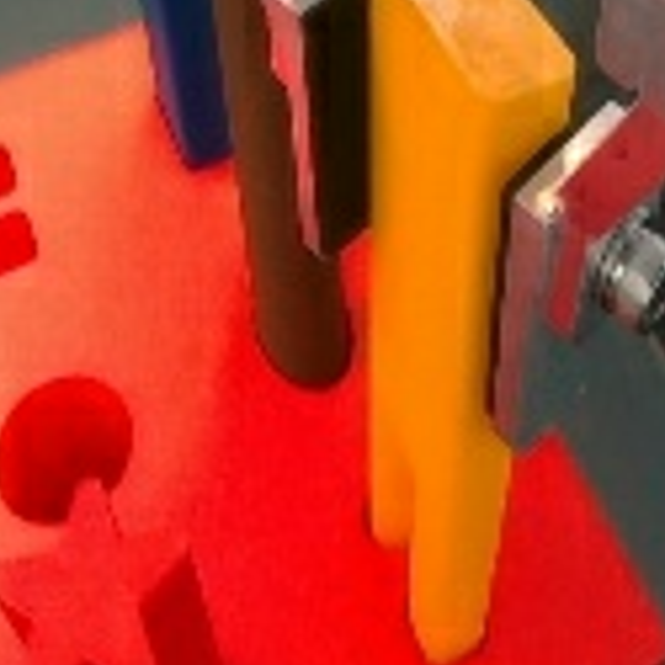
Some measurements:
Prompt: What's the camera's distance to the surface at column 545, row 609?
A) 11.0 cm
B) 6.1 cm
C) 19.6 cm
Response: C

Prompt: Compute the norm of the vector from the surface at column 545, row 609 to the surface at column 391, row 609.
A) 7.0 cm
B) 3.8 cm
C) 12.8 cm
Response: B

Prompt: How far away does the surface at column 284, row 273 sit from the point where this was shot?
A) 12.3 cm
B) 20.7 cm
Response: B

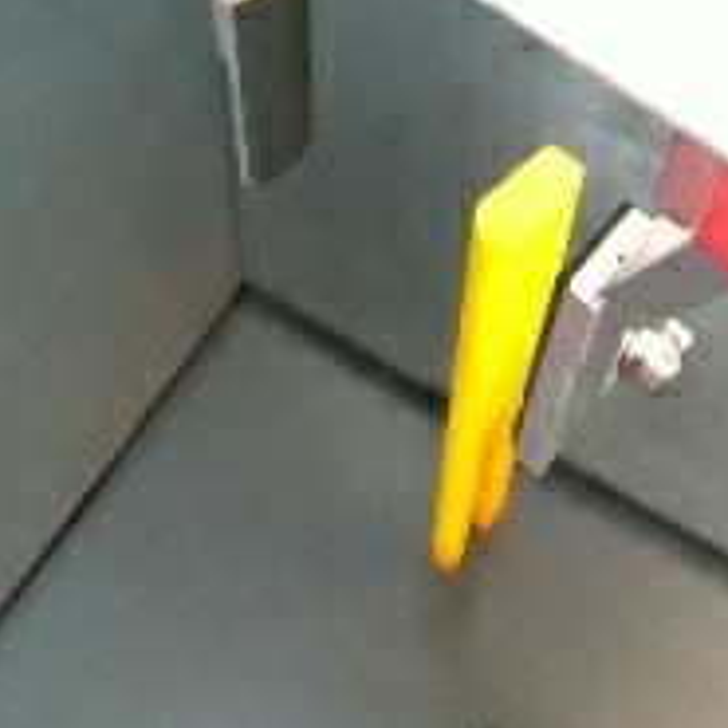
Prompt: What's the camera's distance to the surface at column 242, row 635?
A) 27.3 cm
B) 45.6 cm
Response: A

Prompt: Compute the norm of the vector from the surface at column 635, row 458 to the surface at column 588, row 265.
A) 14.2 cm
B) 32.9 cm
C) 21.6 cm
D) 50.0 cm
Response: C

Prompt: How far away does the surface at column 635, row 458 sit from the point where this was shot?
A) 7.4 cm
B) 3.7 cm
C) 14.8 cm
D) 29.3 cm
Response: D

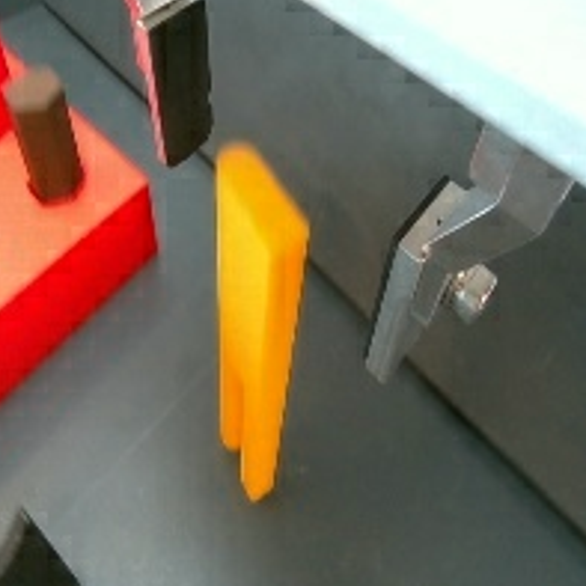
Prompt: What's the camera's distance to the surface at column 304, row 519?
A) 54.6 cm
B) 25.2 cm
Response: B

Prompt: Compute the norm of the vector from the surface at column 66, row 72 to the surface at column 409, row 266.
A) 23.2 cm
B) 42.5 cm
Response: B

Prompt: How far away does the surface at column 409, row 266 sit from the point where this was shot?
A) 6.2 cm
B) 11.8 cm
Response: B

